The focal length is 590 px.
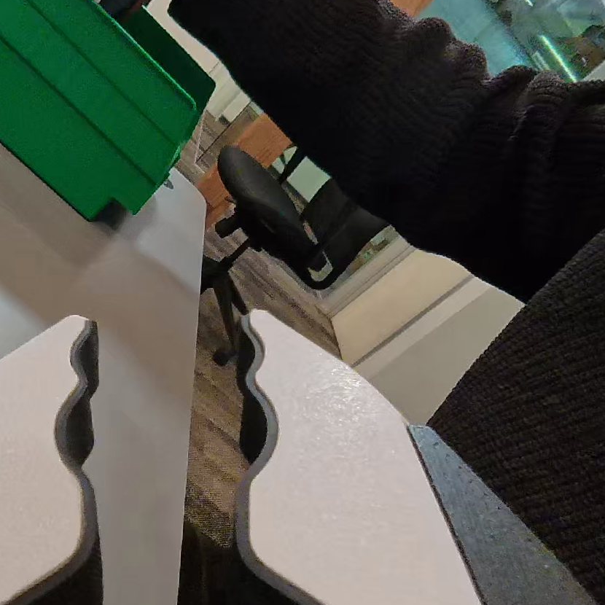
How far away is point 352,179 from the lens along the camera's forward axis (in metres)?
0.48

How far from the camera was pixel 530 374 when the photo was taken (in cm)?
32.6

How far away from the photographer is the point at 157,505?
0.23 metres

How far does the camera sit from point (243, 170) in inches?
85.89

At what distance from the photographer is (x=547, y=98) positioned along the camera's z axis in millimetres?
452
